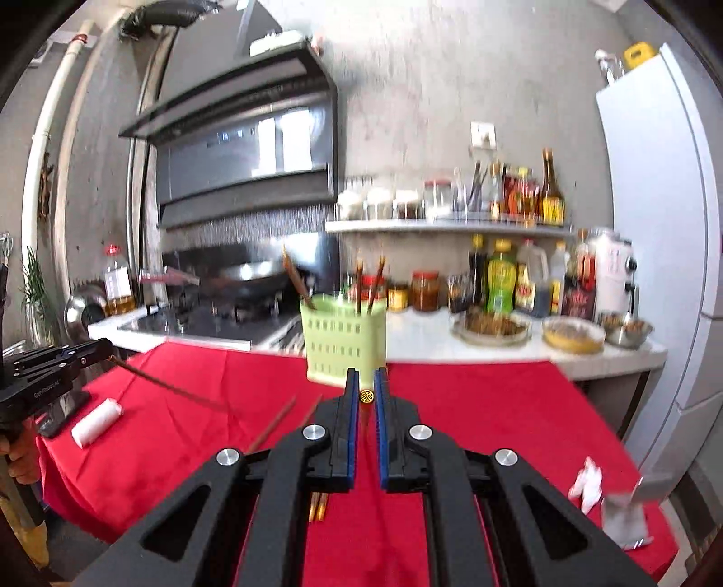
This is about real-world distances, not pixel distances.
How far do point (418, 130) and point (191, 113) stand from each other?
34.61 inches

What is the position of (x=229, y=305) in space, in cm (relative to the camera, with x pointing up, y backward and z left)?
(1.2, -78.1, 41.3)

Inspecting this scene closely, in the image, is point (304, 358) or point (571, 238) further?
point (571, 238)

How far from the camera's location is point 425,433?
0.243 feet

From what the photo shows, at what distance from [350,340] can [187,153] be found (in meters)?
1.139

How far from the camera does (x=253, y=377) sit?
497mm

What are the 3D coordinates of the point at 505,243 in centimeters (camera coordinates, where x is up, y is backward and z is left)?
(21.3, -80.3, -45.5)

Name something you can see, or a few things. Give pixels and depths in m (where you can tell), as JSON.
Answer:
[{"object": "green holder", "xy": [342, 343], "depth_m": 0.456}, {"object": "white roll", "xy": [96, 421]}]

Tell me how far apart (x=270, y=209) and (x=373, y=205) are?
0.419m

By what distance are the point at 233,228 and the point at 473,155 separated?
3.136 feet

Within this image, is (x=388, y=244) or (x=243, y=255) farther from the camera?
(x=243, y=255)

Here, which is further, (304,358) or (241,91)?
(241,91)

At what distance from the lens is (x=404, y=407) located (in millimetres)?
92

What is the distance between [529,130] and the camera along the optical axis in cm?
72.0

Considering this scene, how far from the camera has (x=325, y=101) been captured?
76.5cm

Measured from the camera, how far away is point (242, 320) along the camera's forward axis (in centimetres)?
80.6

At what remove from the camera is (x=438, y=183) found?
75.6cm

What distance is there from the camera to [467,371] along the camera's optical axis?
1.630ft
